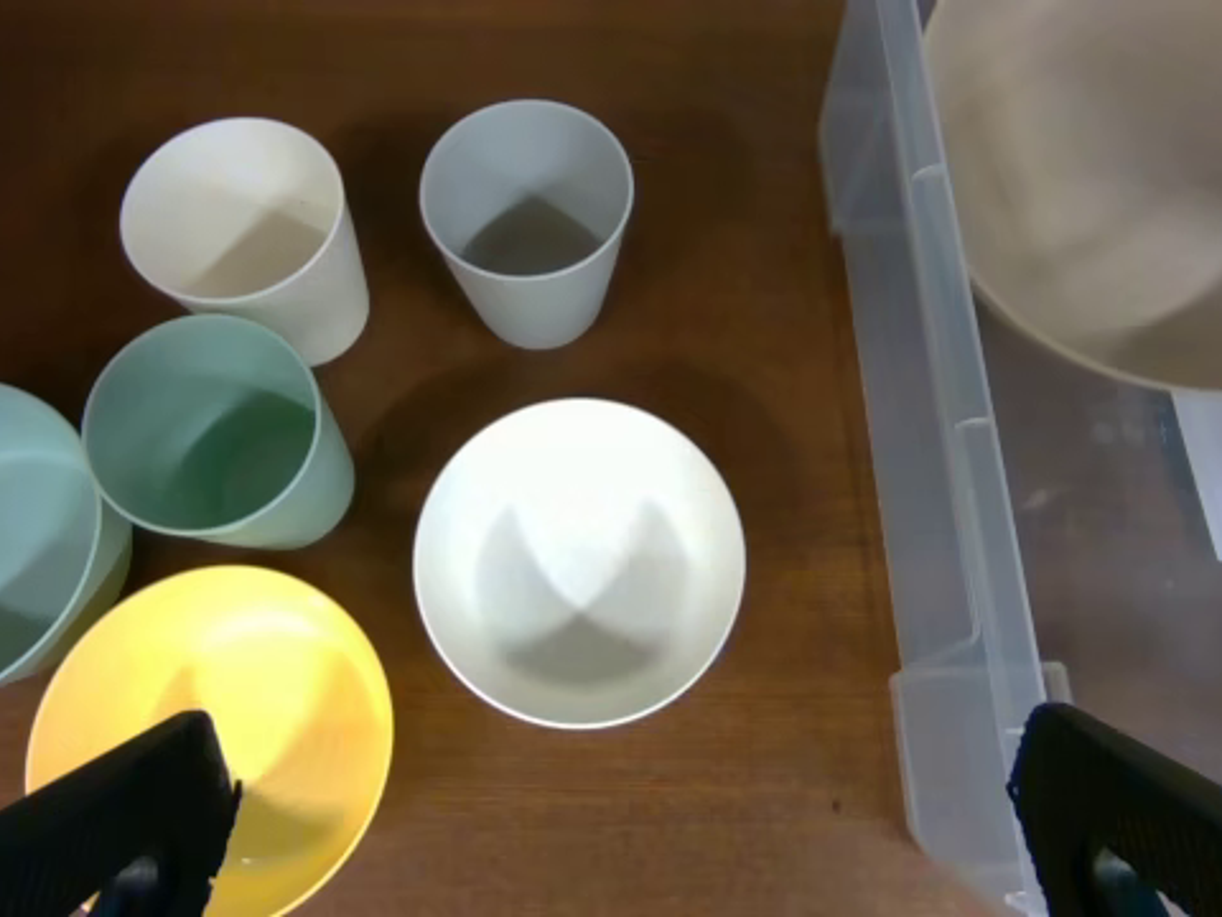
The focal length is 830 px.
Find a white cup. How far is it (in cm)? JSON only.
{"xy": [235, 217], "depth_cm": 33.8}
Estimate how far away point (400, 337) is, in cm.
37.2
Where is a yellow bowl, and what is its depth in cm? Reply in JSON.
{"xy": [230, 640], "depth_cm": 32.4}
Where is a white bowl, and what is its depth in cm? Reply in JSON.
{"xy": [581, 556], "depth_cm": 34.5}
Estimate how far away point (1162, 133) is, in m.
0.371
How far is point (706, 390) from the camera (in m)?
0.370
